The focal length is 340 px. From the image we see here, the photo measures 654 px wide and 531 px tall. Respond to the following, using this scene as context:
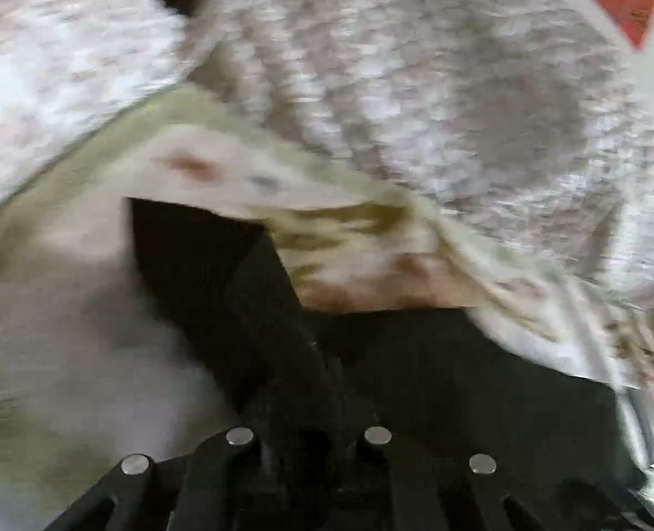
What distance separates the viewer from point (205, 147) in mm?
329

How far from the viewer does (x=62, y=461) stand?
0.096m

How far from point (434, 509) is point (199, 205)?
0.260m

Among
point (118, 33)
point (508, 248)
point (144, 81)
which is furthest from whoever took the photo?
point (508, 248)

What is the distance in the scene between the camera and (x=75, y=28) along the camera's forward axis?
6.78 inches

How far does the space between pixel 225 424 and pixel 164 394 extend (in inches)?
1.32

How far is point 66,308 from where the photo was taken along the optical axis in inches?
5.68

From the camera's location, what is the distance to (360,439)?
7.7cm

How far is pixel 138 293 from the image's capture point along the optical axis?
177 millimetres

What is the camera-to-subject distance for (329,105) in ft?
1.466

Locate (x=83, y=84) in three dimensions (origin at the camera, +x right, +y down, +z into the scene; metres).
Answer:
(-0.205, -0.160, 0.207)

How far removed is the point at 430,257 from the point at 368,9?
364 millimetres

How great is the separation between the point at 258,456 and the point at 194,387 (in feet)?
0.319

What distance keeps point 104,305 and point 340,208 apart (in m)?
0.270

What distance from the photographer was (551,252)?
614mm

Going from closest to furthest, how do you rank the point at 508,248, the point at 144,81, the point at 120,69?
1. the point at 120,69
2. the point at 144,81
3. the point at 508,248

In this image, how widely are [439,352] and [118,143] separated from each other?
12.71 inches

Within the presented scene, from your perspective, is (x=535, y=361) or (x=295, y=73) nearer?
(x=535, y=361)

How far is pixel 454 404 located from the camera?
0.217m

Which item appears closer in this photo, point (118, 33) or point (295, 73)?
point (118, 33)

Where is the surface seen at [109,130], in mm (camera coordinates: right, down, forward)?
(-198, -128, 251)

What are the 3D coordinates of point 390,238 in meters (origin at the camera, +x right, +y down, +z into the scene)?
(0.070, -0.030, 0.370)

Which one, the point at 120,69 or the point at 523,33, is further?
the point at 523,33
